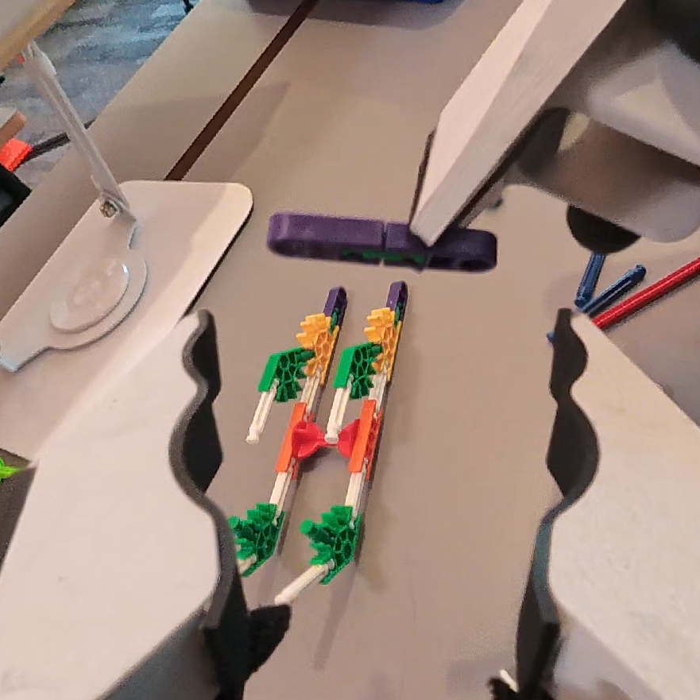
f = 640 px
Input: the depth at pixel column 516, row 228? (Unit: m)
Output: 0.342
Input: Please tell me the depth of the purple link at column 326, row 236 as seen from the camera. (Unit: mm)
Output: 128
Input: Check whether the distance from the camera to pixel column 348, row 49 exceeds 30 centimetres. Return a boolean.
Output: true
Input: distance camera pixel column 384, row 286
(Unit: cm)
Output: 35.6
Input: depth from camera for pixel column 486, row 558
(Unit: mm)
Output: 248
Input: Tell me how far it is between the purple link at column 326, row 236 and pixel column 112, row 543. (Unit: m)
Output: 0.072
